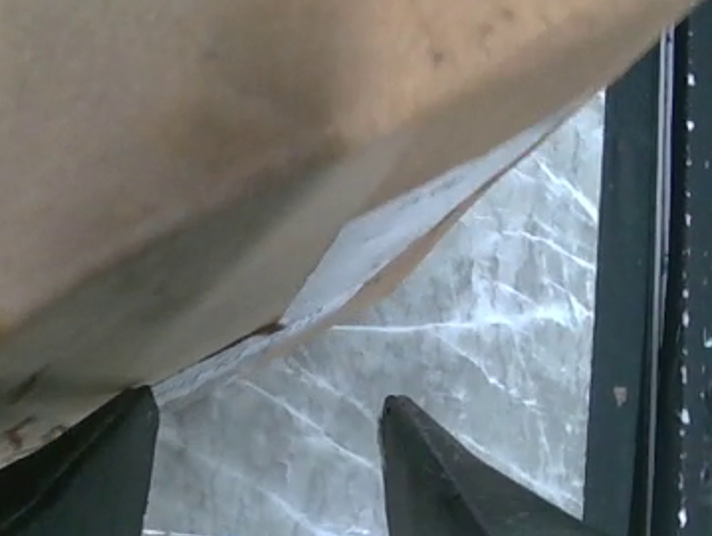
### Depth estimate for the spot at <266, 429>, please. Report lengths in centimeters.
27.1 centimeters

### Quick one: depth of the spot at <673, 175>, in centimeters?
33.4 centimeters

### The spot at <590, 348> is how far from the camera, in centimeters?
30.7 centimeters

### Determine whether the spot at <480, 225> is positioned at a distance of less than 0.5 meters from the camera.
yep

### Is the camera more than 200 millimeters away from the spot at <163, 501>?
yep

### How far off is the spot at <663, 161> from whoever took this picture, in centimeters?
33.5 centimeters

